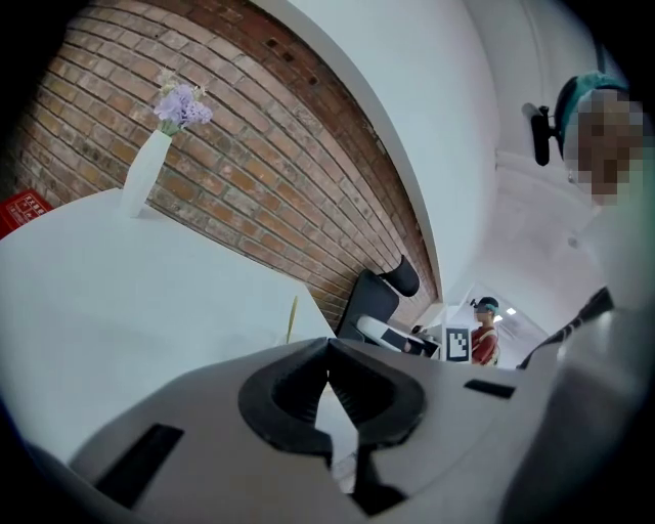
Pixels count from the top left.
### Length of the straight line joining the spot at (246, 214) and the brick wall at pixel (256, 175)? (Unit: millimeters) Tell me briefly.
133 millimetres

### Now determine: the brick wall at pixel (256, 175) or the spot at (370, 238), which is farther from the camera? Tell me briefly.
The spot at (370, 238), it's more distant.

### Measure the spot at (238, 284) to the spot at (370, 238), straight line. (Unit: millimeters) Tell me briefly.
Straight line: 669 millimetres.

### camera to the spot at (238, 284) longer than camera to the spot at (425, 312)?
no

### Okay, the spot at (246, 214) versus the spot at (246, 159): which one's closer to the camera? Tell me briefly.
The spot at (246, 159), it seems.

### Estimate the camera's range to the spot at (441, 194). (Unit: millimeters) Tell me briefly.
Estimated at 720 millimetres.

### Can you tell how far the spot at (342, 182) is from the camera? (Unit: millimeters) Tell me briefly.
581 millimetres or so.

